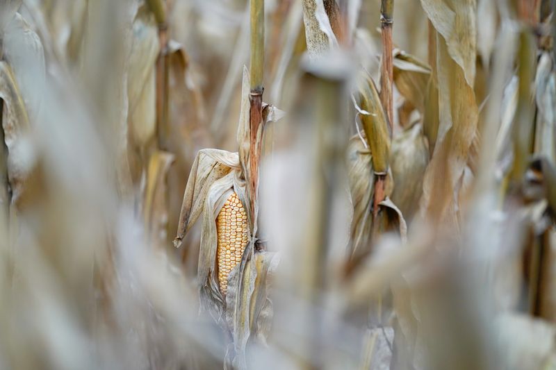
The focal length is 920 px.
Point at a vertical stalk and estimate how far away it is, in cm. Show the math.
Location: (524, 107)
Edges: (516, 185), (528, 31)
Span in pixels = √((528 − 516)² + (185 − 31)²) = 154 px
True span ≈ 27.6 cm
Depth = focal length × true span ÷ span in pixels = 920 × 27.6 ÷ 154 = 164.9 cm
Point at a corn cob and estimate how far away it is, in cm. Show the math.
Location: (230, 238)
Edges: (224, 294), (234, 191)
Span in pixels = √((234 − 224)² + (294 − 191)²) = 103 px
True span ≈ 16.4 cm
Depth = focal length × true span ÷ span in pixels = 920 × 16.4 ÷ 103 = 146.5 cm
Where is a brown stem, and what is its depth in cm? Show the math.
Location: (255, 146)
Edges: (254, 223), (256, 91)
Span in pixels = √((256 − 254)² + (223 − 91)²) = 132 px
True span ≈ 19.6 cm
Depth = focal length × true span ÷ span in pixels = 920 × 19.6 ÷ 132 = 136.6 cm
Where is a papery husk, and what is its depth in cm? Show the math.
Location: (450, 140)
Edges: (441, 219), (444, 41)
Span in pixels = √((444 − 441)² + (219 − 41)²) = 178 px
True span ≈ 30.3 cm
Depth = focal length × true span ÷ span in pixels = 920 × 30.3 ÷ 178 = 156.6 cm
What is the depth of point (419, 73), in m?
1.73
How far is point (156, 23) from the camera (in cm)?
193.6
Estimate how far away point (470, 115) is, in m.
1.56
